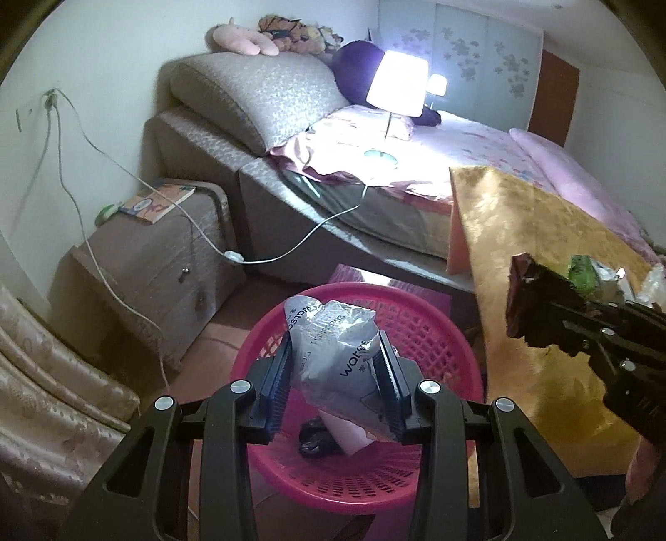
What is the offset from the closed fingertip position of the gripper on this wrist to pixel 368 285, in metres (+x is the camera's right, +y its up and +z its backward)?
(0.036, 0.026, -0.128)

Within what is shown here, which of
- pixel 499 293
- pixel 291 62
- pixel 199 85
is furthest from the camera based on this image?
pixel 291 62

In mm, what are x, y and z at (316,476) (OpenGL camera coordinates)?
(-16, -193, -195)

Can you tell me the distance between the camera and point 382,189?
0.660 meters

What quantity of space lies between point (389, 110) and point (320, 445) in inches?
29.72

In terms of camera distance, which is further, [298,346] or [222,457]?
[298,346]

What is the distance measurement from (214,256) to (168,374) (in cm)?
43.3

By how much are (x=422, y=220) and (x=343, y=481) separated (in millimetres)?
636

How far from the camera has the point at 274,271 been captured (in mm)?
926

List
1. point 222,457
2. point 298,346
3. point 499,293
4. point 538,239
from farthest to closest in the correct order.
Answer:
point 538,239 → point 499,293 → point 298,346 → point 222,457

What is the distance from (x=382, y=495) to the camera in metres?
0.131

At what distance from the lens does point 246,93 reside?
0.638 m

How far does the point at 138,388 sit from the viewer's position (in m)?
0.636

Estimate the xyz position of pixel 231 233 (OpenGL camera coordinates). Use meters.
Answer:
(-0.325, 0.140, -0.776)

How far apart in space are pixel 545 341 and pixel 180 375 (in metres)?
0.910

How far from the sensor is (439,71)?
2.332 metres

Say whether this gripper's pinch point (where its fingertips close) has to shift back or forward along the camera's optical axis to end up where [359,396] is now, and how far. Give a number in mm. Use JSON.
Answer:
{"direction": "back", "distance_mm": 43}

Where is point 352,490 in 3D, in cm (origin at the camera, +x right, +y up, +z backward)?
(1.6, -17.6, -15.8)

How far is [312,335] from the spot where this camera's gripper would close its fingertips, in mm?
35

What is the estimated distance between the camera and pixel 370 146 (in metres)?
0.814

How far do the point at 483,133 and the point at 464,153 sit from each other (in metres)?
0.831

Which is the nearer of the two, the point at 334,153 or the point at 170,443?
the point at 170,443

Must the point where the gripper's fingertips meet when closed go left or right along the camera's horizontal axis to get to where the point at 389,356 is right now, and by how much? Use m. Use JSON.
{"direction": "right", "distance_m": 0.022}

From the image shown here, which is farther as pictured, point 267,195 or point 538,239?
point 267,195

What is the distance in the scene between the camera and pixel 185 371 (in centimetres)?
71.2

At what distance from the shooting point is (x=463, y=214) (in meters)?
0.336

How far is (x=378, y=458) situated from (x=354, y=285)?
22.4cm
